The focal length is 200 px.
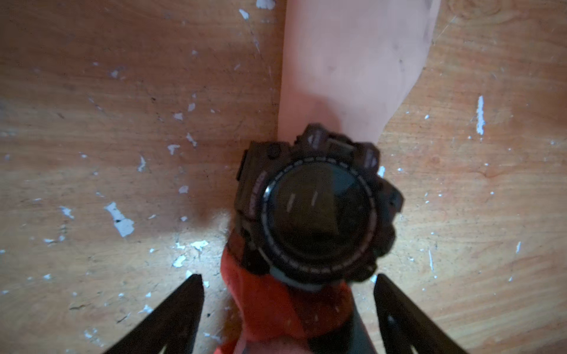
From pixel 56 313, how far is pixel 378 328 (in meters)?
0.227

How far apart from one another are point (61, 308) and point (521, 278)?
386 millimetres

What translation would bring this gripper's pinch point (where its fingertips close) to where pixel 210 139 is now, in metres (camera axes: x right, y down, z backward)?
(-0.044, -0.068, -0.019)

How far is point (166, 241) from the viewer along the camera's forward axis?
0.120 metres

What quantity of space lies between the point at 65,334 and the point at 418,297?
25.6 cm

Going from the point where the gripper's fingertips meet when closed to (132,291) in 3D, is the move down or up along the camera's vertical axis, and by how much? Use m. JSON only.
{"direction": "down", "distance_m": 0.019}

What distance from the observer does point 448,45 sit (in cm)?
13.5

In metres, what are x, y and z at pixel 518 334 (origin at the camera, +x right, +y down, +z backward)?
(0.261, 0.173, -0.224)

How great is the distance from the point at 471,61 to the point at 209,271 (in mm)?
228

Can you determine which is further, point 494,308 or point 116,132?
point 494,308

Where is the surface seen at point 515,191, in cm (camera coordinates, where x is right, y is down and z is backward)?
(20.6, 1.7, -17.8)

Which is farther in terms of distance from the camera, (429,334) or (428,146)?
(428,146)

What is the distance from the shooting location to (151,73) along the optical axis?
0.102 m

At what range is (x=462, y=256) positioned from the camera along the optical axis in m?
0.179

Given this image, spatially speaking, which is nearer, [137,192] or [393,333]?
[393,333]

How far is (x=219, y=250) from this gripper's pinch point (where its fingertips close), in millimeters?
55

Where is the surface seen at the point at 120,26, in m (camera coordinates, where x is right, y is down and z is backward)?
(-0.080, -0.065, -0.095)

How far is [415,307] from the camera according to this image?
71mm

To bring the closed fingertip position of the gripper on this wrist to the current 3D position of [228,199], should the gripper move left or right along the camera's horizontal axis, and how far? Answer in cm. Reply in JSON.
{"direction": "left", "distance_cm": 3.6}

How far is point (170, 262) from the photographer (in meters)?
0.123

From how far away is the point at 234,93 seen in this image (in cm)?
11.2

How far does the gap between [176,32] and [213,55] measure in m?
0.019

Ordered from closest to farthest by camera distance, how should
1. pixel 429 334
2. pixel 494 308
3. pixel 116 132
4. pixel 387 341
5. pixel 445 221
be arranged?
pixel 429 334
pixel 387 341
pixel 116 132
pixel 445 221
pixel 494 308

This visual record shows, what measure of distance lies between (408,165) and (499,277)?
0.549 feet

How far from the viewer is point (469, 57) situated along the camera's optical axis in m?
0.141

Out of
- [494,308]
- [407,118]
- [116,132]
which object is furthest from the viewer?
[494,308]

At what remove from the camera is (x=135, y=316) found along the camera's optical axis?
12.5 cm
